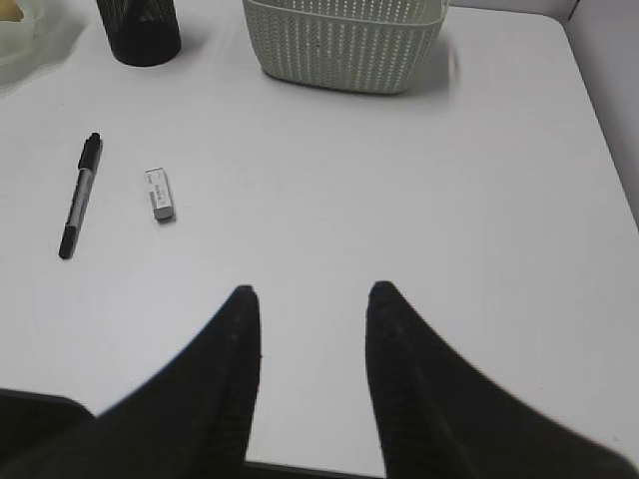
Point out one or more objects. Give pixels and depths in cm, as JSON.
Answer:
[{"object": "basket", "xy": [344, 41], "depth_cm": 46.0}, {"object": "pen holder", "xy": [141, 30], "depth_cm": 51.0}]

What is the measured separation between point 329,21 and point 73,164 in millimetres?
262

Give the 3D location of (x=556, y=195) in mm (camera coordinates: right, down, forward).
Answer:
(208, -23, 437)

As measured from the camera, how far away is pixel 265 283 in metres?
0.370

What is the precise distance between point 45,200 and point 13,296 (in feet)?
0.298

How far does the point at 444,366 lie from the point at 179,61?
0.525 meters

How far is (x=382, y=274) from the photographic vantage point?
379mm

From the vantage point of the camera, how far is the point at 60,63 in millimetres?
523

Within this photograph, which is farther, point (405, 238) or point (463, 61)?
point (463, 61)

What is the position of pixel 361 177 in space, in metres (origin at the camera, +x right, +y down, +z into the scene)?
(0.037, -0.040, 0.442)

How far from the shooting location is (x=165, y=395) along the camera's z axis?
7.3cm

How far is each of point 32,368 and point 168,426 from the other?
321 millimetres

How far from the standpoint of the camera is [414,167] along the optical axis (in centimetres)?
45.1

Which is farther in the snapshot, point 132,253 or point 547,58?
point 547,58

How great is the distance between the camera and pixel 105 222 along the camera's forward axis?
0.400m

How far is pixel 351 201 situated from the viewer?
1.388 ft

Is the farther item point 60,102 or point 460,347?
point 60,102

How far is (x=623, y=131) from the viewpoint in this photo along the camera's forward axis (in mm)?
488
